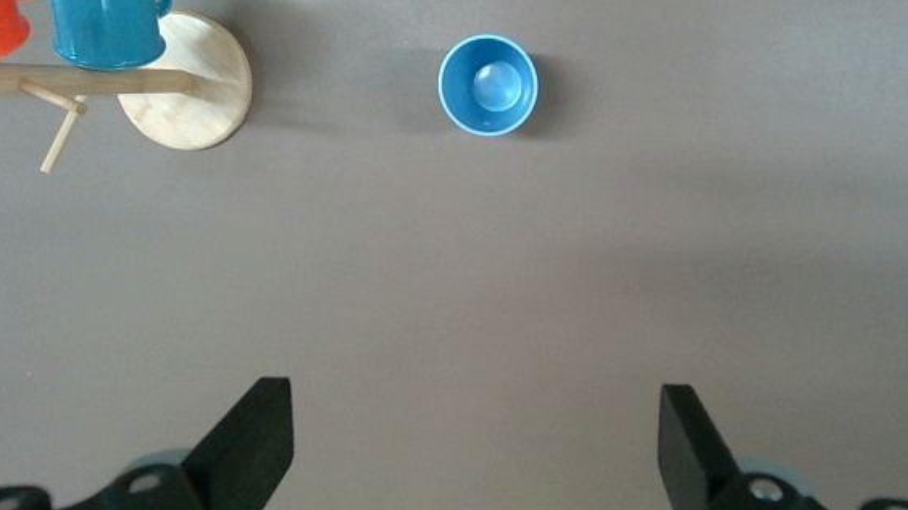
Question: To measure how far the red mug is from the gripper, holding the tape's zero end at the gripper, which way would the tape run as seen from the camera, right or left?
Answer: left

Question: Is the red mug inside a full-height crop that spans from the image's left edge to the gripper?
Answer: yes

